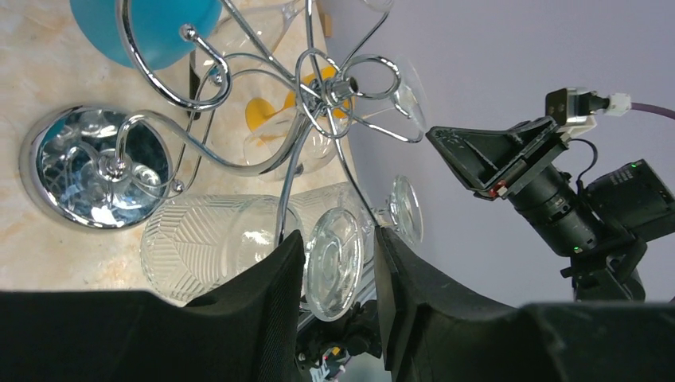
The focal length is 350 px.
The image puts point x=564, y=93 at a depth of 37cm.
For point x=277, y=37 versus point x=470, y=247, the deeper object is point x=470, y=247.
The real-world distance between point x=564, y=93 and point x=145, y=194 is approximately 49cm.
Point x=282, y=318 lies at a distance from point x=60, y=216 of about 38cm.
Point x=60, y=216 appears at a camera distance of 35cm.
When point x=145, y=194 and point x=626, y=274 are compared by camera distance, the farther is point x=145, y=194.
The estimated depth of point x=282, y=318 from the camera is 9cm.
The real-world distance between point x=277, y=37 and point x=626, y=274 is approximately 64cm.
